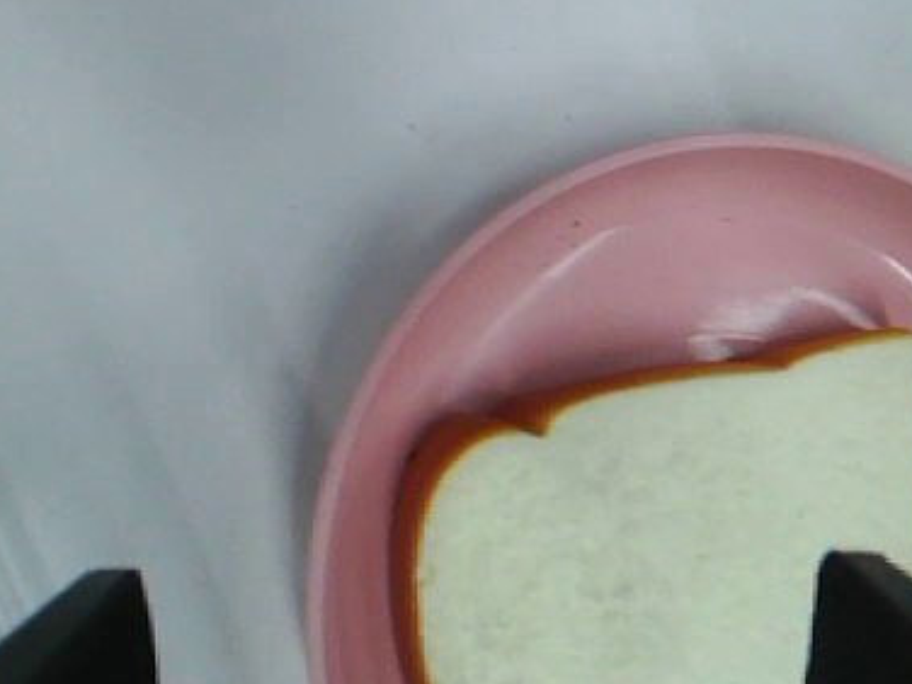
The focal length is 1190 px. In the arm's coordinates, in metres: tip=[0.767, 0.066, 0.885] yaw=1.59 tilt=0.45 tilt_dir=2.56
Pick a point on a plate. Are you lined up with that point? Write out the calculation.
Plate: pixel (690, 248)
Spot straight below the gripper: (276, 474)
Offset right in the picture ≈ 0.097 m
Offset up in the picture ≈ 0.053 m
Picture right, in the arm's axes = (cos(yaw), sin(yaw)) = (cos(1.59), sin(1.59)) = (-0.019, 1.000)
Picture up, in the arm's axes = (-sin(yaw), cos(yaw)) = (-1.000, -0.019)
Move = offset right × picture right + offset up × picture up = 0.097 × (-0.019, 1.000) + 0.053 × (-1.000, -0.019) = (-0.055, 0.096) m
Goal = tip + move = (0.767, 0.066) + (-0.055, 0.096) = (0.712, 0.162) m
Length of the move = √((-0.055)² + 0.096²) = 0.111 m
Lined up (within 0.02 m)? 0.111 ≥ 0.02, so no
